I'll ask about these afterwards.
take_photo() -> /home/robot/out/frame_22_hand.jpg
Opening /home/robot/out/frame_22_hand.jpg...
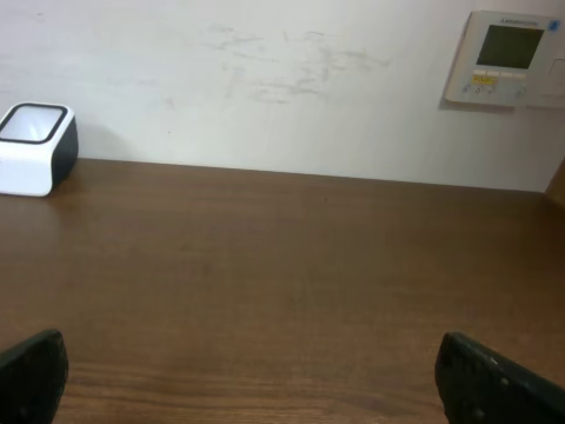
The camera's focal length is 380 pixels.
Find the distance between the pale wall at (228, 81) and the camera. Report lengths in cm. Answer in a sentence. It's about 57.2 cm away.
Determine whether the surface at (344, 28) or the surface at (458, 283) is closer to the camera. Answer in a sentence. The surface at (458, 283) is closest.
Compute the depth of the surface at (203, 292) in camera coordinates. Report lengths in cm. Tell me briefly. 35.9 cm from the camera.
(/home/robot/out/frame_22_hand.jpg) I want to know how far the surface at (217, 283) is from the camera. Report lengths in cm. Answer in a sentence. It's about 37.4 cm away.
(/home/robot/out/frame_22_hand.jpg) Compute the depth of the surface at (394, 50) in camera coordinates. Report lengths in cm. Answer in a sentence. The camera is 58.5 cm from the surface at (394, 50).
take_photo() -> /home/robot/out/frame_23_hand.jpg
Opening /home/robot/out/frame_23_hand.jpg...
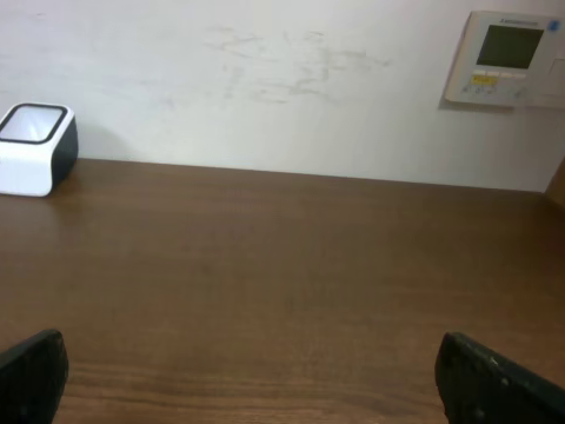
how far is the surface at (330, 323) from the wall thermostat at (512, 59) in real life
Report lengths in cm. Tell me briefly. About 53.1 cm.
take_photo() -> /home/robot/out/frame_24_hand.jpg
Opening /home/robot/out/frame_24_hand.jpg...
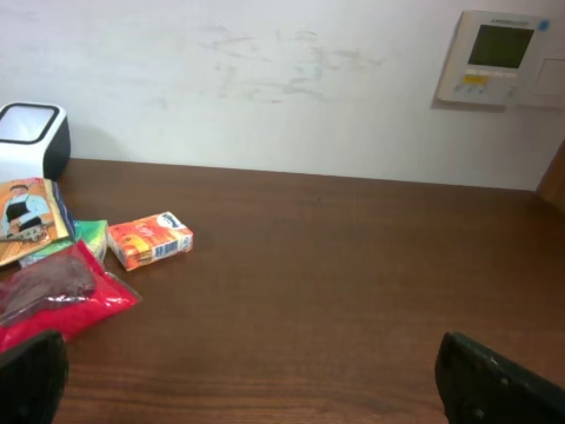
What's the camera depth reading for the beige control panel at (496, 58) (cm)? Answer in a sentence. It's about 61.9 cm away.
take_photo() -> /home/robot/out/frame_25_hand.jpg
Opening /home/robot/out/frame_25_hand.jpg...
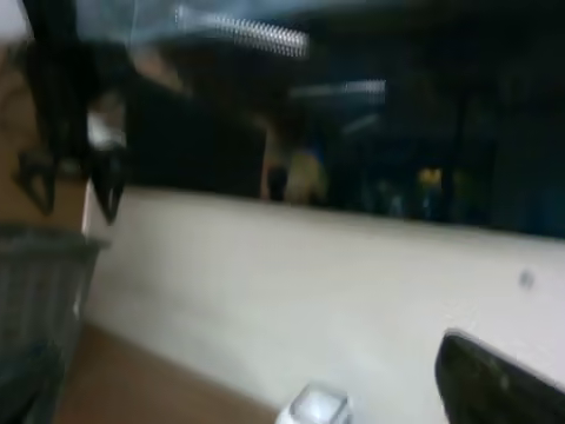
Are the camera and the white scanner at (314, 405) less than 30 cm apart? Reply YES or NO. NO
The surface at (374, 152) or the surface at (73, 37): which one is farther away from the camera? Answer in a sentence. The surface at (374, 152) is further.
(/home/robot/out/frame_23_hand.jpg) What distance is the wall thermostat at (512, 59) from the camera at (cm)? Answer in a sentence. The wall thermostat at (512, 59) sits about 61.8 cm away.
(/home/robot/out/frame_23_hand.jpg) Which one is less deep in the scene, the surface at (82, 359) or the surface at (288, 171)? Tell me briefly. Should be the surface at (82, 359).
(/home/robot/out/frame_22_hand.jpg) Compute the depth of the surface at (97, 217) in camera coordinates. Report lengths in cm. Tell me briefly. Roughly 44.8 cm from the viewpoint.
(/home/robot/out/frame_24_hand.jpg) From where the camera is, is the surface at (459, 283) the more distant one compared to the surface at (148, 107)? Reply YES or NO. NO
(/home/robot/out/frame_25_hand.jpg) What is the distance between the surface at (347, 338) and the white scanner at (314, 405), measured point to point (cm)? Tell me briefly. Around 12.7 cm, point to point.
